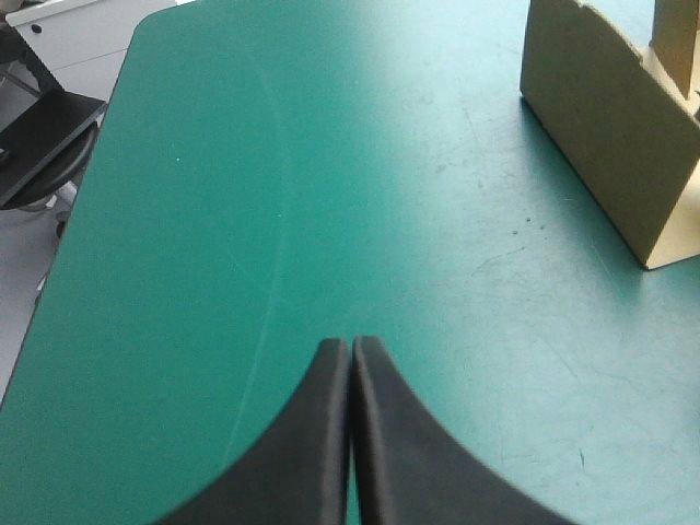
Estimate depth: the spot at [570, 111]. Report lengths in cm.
Maybe 35.2 centimetres.
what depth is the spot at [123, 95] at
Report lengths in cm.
The depth is 54.9 centimetres.
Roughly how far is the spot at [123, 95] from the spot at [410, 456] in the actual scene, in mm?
It comes to 557 millimetres.
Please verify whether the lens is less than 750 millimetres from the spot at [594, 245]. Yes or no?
Yes.
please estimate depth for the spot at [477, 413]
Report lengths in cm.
The spot at [477, 413] sits about 28.5 centimetres away.
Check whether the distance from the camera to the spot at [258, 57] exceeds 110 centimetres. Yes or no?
No.
